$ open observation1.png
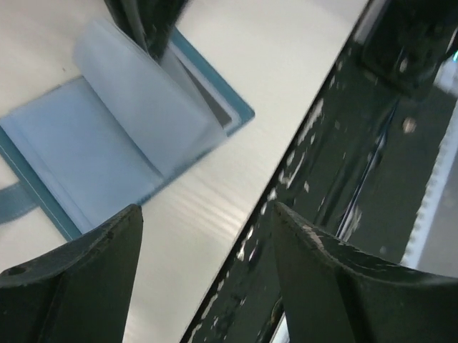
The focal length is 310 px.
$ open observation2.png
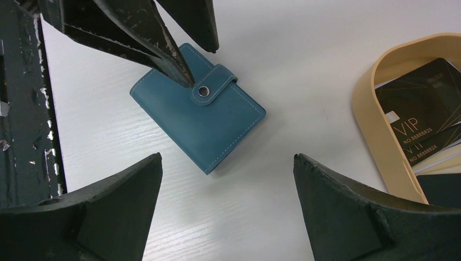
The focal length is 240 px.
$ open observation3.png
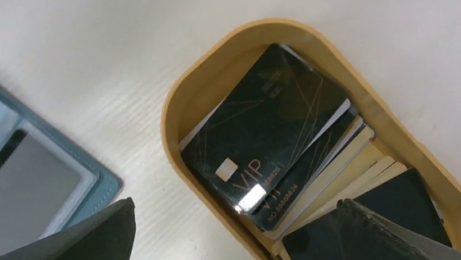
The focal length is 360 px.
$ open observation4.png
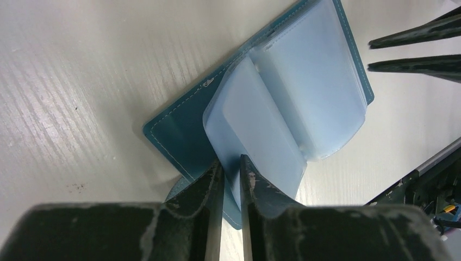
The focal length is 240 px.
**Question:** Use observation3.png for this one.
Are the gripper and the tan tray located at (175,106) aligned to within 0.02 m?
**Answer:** Nope.

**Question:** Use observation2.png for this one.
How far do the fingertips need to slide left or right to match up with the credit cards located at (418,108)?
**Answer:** It comes to 0.16 m to the right.

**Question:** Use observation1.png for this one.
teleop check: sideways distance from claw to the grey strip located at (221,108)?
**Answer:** Just about 0.01 m to the right.

